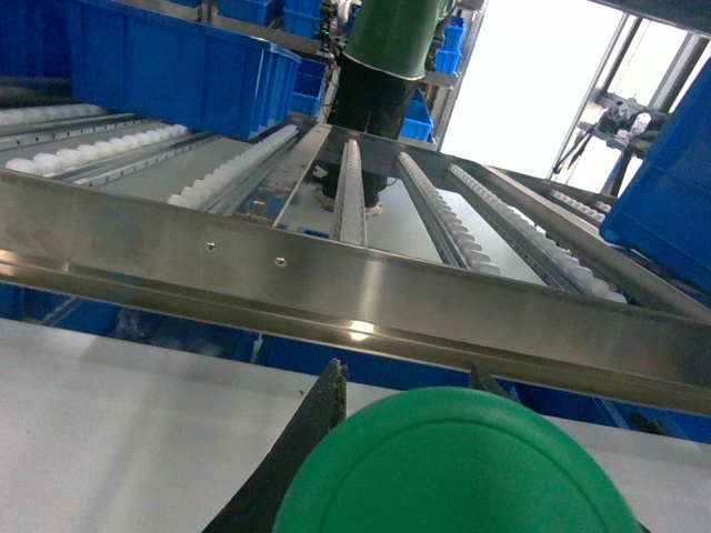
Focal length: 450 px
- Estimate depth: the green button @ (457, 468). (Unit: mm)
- 66 mm
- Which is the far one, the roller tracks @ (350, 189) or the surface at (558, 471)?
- the roller tracks @ (350, 189)
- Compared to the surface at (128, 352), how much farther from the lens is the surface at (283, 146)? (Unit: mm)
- 529 mm
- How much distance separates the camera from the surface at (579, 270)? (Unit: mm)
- 564 mm
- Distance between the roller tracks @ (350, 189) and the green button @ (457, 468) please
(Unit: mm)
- 634 mm
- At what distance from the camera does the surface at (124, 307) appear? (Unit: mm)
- 374 mm
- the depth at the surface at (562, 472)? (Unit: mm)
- 68 mm
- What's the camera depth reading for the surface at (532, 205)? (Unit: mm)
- 872 mm
